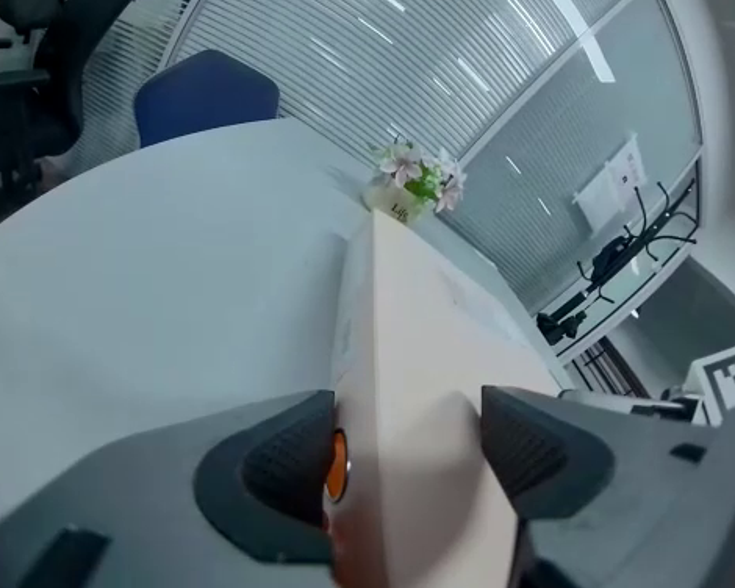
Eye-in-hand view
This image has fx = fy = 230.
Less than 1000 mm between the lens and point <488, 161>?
yes
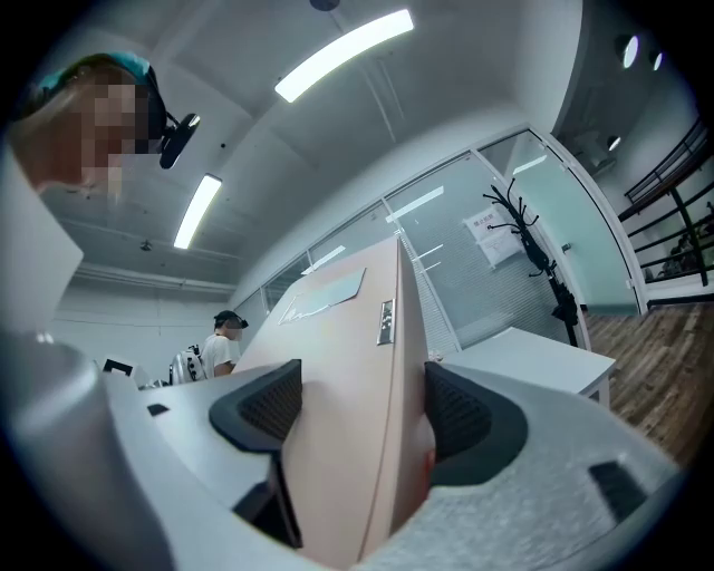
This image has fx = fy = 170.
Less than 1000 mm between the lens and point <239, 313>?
no
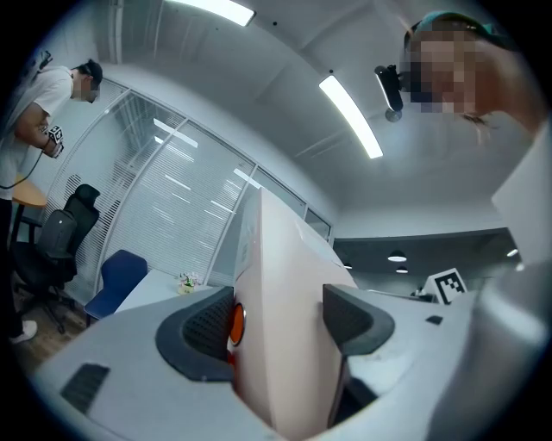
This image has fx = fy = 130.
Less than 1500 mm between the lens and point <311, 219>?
no
